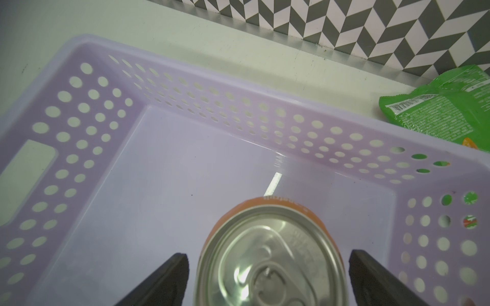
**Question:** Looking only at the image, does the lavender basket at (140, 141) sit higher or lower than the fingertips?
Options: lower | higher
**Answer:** higher

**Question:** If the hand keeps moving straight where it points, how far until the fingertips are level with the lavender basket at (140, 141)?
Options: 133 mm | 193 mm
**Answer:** 133 mm

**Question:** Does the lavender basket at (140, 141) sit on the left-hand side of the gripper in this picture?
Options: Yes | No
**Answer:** Yes

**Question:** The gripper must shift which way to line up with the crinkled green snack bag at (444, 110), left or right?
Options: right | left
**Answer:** right

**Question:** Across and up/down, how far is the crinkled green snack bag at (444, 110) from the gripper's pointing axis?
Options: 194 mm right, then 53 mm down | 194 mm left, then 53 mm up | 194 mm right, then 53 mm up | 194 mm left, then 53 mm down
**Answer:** 194 mm right, then 53 mm up

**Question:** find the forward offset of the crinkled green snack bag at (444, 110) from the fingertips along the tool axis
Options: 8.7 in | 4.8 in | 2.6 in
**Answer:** 4.8 in

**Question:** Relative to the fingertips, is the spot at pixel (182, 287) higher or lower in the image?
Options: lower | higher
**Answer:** lower

